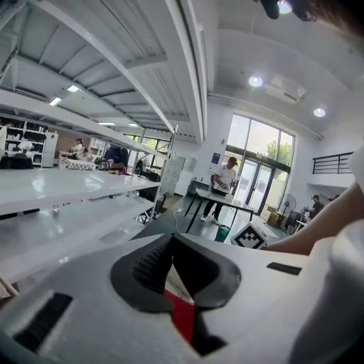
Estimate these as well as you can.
**Tell me if point column 129, row 199 is nearer to the camera than 1m. Write 1 for yes and 0 for no.**
0

**Tell me if point column 263, row 131 is nearer to the camera than 2m. Write 1 for yes and 0 for no.**
0

**Tell me if point column 171, row 148 is nearer to the camera than 3.8m. Write 1 for yes and 0 for no.**
1

**Tell me if point column 247, row 134 is nearer to the camera than 8m. Write 1 for yes and 0 for no.**
1

**Tell me if point column 231, row 140 is nearer to the camera than 3m. Write 1 for yes and 0 for no.**
0

